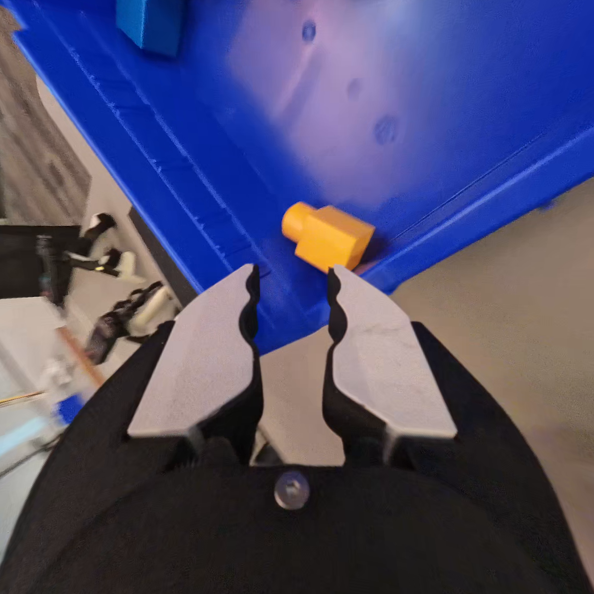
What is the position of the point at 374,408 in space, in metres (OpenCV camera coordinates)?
(0.018, 0.026, 0.067)

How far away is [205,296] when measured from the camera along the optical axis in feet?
0.337

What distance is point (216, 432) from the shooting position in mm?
66

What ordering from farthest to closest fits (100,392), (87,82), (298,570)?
(87,82)
(100,392)
(298,570)

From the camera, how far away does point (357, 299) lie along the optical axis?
10.3 cm

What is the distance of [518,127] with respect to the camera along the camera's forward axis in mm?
135

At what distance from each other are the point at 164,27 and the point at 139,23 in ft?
0.055

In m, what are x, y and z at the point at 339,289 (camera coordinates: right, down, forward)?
(0.016, -0.003, 0.110)

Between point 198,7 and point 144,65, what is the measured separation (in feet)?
0.186

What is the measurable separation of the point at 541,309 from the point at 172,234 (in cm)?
21.7

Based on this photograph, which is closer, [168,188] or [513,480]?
[513,480]

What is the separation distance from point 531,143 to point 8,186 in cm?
459.1

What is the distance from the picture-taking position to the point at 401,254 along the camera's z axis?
14.3 cm

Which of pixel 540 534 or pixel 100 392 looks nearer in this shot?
pixel 540 534

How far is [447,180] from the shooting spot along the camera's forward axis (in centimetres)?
16.0

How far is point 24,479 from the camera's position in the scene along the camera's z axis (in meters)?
3.346

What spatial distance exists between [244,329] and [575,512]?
27.3 centimetres

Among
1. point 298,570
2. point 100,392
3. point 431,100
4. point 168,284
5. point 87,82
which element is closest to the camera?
point 298,570

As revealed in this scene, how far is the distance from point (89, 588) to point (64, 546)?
0.033 ft

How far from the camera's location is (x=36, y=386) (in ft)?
11.784

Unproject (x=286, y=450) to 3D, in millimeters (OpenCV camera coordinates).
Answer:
(-15, 216, 406)

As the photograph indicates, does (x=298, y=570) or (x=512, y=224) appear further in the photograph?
(x=512, y=224)

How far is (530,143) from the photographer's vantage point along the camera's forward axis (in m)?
0.134
